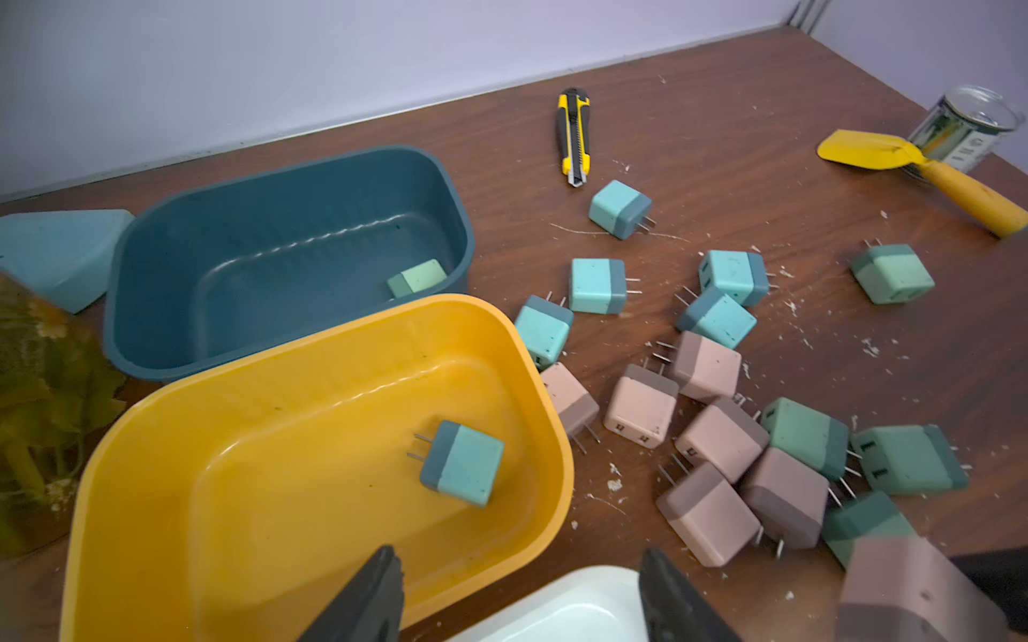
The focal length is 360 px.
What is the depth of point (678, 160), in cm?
42.5
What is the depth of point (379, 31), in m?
0.41
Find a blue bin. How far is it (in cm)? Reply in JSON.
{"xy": [258, 259], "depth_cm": 33.7}
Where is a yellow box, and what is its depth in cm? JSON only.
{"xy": [251, 478], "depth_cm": 24.5}
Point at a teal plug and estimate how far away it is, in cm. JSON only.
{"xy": [462, 462], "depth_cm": 22.7}
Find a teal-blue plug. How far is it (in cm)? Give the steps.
Location: (597, 288)
Edges: (605, 259), (605, 313)
Span in pixels = 313 − 259 = 54 px
Actual span ≈ 4.4 cm
Distance = focal length × actual span ÷ span in pixels = 360 × 4.4 ÷ 54 = 29.3 cm
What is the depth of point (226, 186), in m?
0.29
